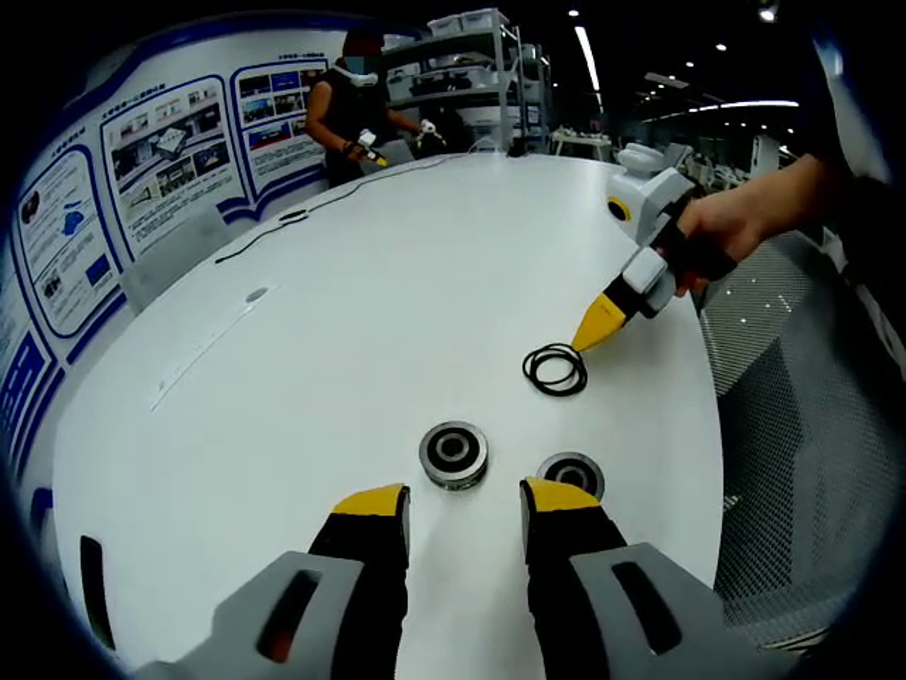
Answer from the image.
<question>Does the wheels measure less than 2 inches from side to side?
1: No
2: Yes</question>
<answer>2</answer>
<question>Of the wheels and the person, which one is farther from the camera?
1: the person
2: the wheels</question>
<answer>1</answer>
